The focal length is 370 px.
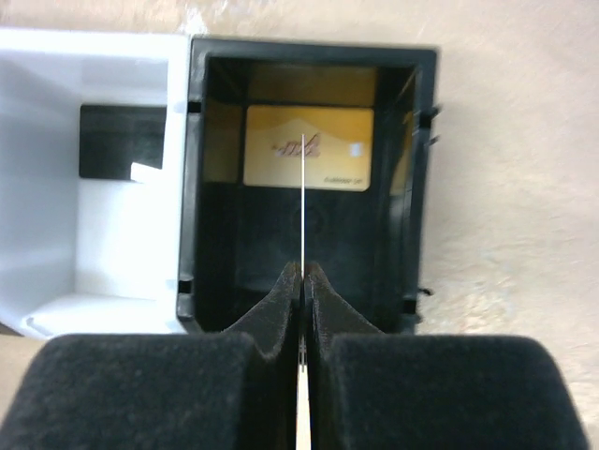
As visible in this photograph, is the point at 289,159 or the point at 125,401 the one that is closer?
the point at 125,401

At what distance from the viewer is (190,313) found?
0.188 m

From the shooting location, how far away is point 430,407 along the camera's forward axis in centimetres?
3.0

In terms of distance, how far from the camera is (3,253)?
205 mm

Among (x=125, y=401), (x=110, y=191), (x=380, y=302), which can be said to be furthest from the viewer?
(x=110, y=191)

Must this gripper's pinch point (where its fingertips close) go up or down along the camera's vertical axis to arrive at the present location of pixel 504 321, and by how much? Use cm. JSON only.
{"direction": "down", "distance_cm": 4.7}

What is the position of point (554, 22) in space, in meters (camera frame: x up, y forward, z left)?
(0.136, 0.238, -0.163)

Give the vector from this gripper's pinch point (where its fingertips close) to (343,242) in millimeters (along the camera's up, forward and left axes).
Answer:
(7, 105, -27)

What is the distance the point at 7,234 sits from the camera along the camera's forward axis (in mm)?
203

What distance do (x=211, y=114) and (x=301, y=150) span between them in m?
0.076

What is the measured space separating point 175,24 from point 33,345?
0.261 metres

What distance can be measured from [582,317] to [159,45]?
1.025 ft

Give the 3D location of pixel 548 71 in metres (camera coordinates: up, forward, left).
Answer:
(0.104, 0.240, -0.161)

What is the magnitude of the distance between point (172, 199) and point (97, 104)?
5.12 inches

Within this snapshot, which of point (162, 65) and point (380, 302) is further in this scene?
point (380, 302)

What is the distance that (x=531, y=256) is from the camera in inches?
9.76

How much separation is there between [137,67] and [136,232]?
0.375 feet

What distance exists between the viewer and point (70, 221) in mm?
256

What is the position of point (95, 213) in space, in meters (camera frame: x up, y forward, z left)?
(0.012, 0.265, 0.152)

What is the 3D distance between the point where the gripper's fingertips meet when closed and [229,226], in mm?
102

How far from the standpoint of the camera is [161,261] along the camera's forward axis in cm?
18.5

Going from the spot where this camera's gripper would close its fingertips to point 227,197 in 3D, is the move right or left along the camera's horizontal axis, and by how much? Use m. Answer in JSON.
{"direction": "left", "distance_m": 0.047}

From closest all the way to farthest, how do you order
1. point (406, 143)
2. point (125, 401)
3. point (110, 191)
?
point (125, 401) → point (406, 143) → point (110, 191)

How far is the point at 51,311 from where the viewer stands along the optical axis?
0.233 meters

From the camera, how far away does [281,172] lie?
253 millimetres

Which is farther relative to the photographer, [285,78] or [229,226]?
[229,226]

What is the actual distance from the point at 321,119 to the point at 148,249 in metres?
0.154
